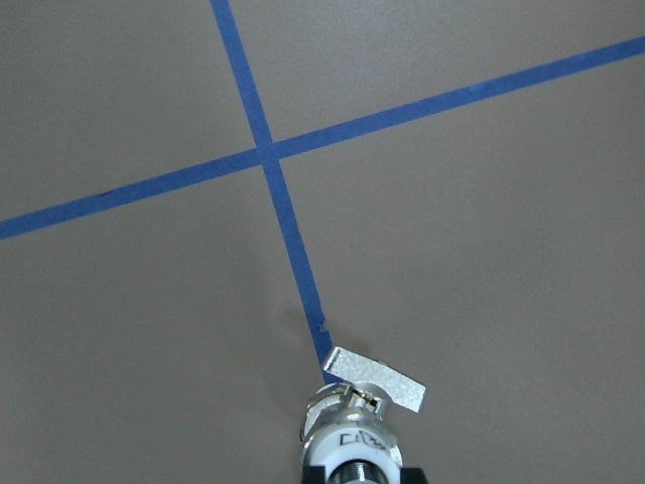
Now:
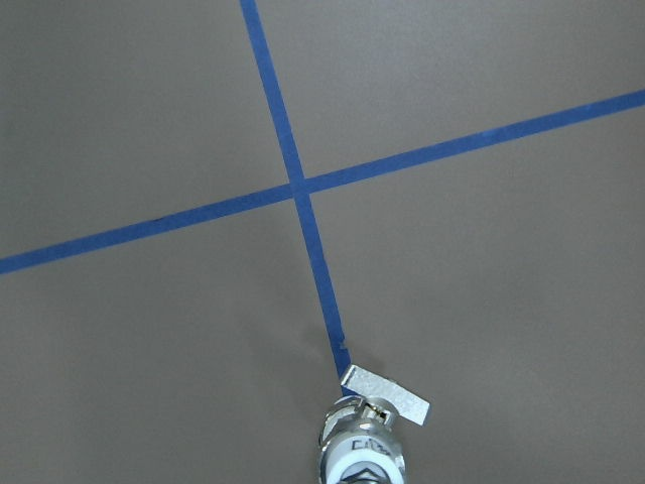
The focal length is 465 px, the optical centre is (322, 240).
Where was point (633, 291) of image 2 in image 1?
[636, 255]
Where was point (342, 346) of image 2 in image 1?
[322, 328]
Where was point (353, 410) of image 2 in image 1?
[338, 399]
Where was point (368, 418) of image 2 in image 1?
[356, 408]
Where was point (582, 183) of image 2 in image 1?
[578, 139]
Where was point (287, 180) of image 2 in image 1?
[254, 145]
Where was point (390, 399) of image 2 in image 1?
[381, 384]
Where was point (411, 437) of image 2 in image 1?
[406, 426]
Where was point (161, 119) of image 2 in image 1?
[106, 78]
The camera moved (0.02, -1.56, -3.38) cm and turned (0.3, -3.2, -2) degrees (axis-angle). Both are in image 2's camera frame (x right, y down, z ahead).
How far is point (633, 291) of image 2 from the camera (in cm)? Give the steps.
Same point in image 1: (636, 255)
Lens distortion: small
Corrected for the turn = (636, 255) rotated by (-0.3, 3.2, 2) degrees = (675, 270)
Parallax in x = 675 − 633 = 42 px
Pixels from centre = 675 − 322 = 353 px
Depth = (focal length × move right − pixels from centre × move ahead) ÷ parallax = (465 × 0.02 − 353 × (-3.38)) ÷ 42 = (9.3 − (-1193.14)) ÷ 42 = 1202.44 ÷ 42 = 28.6 cm
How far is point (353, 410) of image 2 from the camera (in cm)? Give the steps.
Same point in image 1: (338, 399)
Lens distortion: small
Corrected for the turn = (338, 399) rotated by (-0.3, 3.2, 2) degrees = (358, 403)
Parallax in y = 403 − 410 = -7 px, too small to triangulate
Depth by eye ≈ 25.2 cm
